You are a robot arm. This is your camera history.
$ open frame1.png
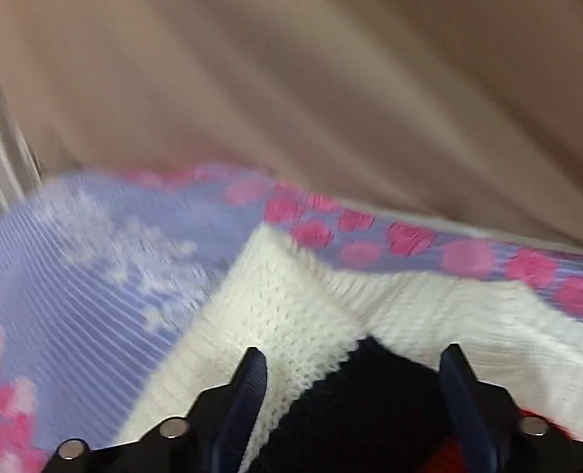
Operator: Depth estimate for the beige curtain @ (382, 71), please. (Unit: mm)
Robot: 194 mm.
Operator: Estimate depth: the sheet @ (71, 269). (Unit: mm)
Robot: 290 mm.
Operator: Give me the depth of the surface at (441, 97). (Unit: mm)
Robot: 184 mm.
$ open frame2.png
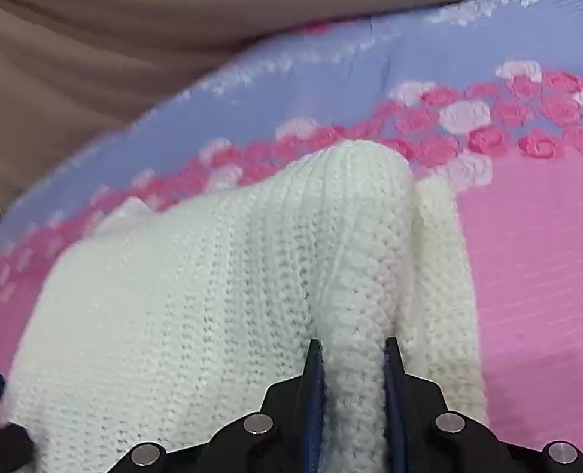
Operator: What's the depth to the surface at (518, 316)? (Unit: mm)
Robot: 138 mm.
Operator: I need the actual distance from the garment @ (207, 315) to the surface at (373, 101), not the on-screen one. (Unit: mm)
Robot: 239 mm.
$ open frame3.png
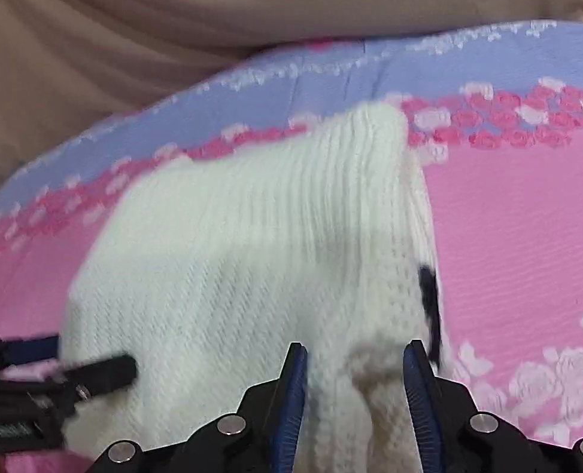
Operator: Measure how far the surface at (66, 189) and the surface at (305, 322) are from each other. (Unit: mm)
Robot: 545 mm.
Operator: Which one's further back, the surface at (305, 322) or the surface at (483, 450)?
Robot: The surface at (305, 322).
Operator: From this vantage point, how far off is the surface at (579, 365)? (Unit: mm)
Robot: 149 mm.
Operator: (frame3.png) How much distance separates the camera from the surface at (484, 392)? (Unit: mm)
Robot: 163 mm.
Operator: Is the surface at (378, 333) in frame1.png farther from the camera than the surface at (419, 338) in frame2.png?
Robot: Yes.
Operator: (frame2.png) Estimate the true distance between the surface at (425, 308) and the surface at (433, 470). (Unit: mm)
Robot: 78 mm.
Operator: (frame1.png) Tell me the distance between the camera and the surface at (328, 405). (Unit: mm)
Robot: 126 mm.
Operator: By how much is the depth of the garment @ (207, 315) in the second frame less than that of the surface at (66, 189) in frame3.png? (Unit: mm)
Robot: 383 mm.
